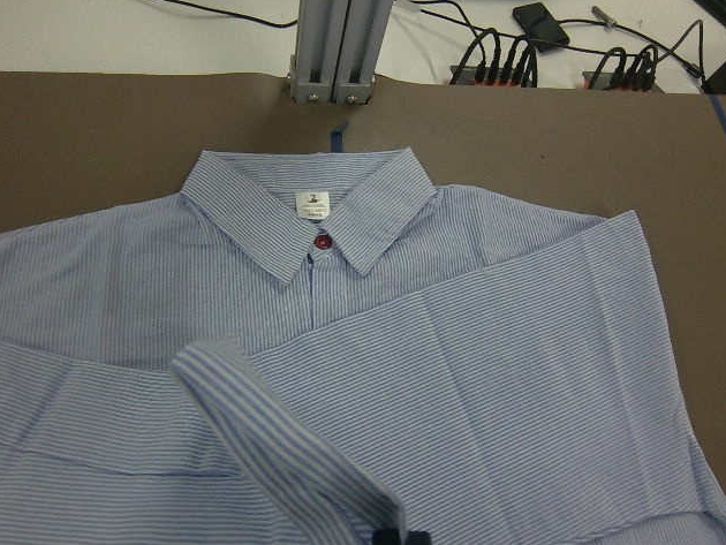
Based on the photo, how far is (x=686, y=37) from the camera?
0.755 m

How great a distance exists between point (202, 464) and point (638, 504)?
0.285 m

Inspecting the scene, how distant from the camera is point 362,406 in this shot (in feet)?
1.150

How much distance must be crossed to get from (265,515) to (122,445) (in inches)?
3.73

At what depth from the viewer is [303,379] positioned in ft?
1.157

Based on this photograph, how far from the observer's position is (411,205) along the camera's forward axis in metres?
0.411

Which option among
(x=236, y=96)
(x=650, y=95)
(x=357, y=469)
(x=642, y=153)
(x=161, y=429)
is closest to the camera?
(x=357, y=469)

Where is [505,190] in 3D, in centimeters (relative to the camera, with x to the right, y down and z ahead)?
(12.0, -6.9, 45.1)

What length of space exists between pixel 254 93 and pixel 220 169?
0.283ft

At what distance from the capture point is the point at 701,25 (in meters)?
0.770

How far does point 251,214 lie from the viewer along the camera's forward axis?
39.1 centimetres

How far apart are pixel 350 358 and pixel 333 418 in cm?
4.2

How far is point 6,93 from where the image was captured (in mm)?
405

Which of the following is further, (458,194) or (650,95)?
(650,95)

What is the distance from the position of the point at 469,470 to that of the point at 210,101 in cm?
34.0

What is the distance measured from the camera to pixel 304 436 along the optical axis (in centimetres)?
17.5

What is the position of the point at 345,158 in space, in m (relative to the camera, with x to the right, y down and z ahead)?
(-0.014, -0.092, 0.431)

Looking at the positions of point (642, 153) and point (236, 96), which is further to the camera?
point (642, 153)

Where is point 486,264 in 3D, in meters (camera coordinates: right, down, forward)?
(0.096, -0.006, 0.414)

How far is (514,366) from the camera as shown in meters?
0.382

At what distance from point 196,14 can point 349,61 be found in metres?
0.298

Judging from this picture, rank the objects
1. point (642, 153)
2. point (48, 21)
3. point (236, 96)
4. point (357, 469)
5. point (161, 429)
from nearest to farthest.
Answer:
point (357, 469) → point (161, 429) → point (236, 96) → point (642, 153) → point (48, 21)
